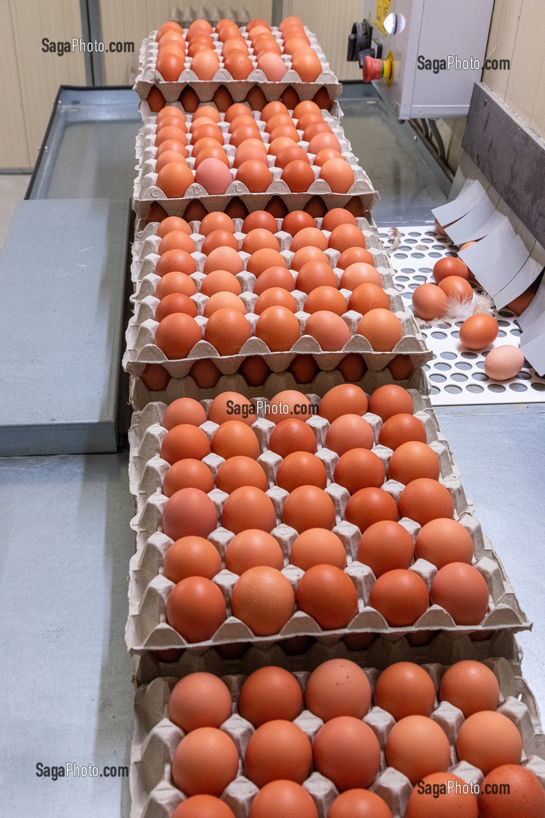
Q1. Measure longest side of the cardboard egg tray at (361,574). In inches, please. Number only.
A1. 11.2

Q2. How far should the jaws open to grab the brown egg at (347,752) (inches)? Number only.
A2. 1.8

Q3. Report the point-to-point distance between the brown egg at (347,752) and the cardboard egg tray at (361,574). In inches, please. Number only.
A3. 5.9

